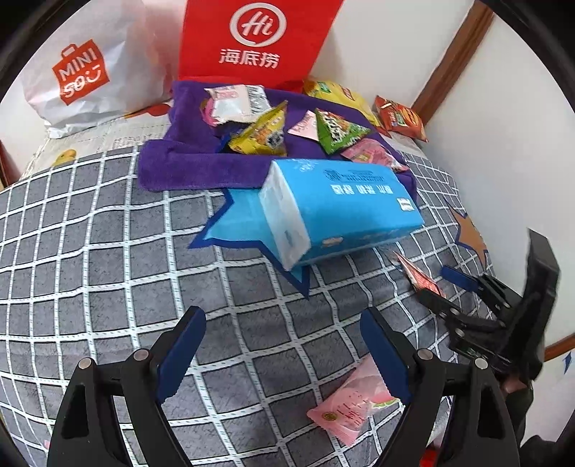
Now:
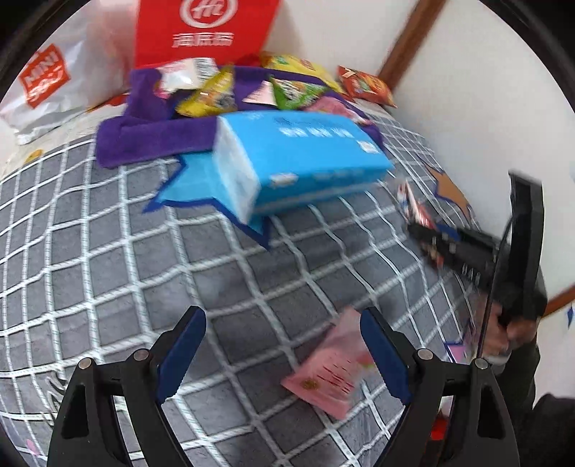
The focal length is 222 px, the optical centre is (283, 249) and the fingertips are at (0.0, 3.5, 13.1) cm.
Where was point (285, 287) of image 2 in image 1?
[318, 333]
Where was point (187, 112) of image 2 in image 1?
[237, 147]
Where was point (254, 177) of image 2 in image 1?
[305, 236]
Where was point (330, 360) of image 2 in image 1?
[349, 398]
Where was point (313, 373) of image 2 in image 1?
[333, 407]
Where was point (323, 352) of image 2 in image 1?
[344, 391]
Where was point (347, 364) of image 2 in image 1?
[362, 403]
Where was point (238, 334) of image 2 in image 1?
[277, 373]
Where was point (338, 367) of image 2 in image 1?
[354, 404]
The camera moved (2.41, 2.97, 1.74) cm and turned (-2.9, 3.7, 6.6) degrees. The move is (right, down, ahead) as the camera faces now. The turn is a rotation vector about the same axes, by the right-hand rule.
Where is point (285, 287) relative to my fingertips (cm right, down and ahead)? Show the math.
Same point in image 1: (318, 333)
Lens distortion: too large to triangulate
Depth by eye ≈ 16.1 cm
Right of the camera = (x − centre x) × depth ÷ focal length = (285 − 283) × 16.1 ÷ 222 = 0.1 cm
Down from the camera = (y − centre y) × depth ÷ focal length = (287 − 249) × 16.1 ÷ 222 = 2.8 cm
Offset = (right, down, depth) − fingertips = (0.1, 2.8, 16.1) − (0.0, 3.5, 13.1) = (0.1, -0.7, 3.0) cm
Would the fingertips close on that exact spot? no
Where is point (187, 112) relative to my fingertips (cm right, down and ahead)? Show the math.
Same point in image 1: (237, 147)
Lens distortion: too large to triangulate
Depth by eye ≈ 16.2 cm
Right of the camera ≈ -8.9 cm
Down from the camera ≈ -12.7 cm
Offset = (right, down, depth) − fingertips = (-8.9, -12.7, 16.2) − (0.0, 3.5, 13.1) = (-8.9, -16.2, 3.1) cm
Would the fingertips close on that exact spot? no
